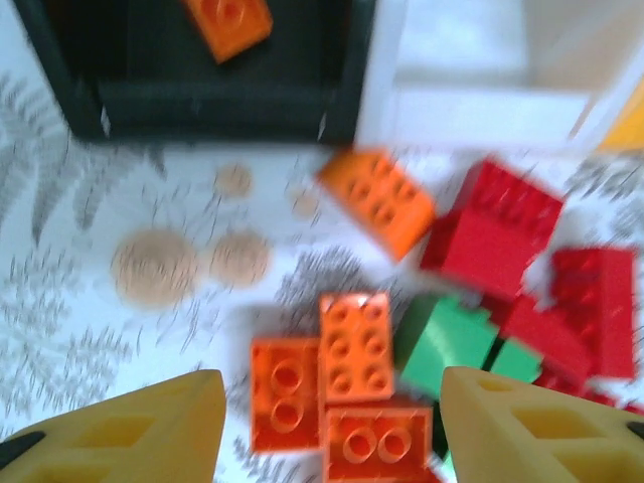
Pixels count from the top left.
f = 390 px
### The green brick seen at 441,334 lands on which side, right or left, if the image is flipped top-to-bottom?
right

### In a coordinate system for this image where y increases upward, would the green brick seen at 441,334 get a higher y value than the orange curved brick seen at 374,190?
no

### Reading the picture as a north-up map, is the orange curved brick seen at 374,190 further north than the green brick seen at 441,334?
yes

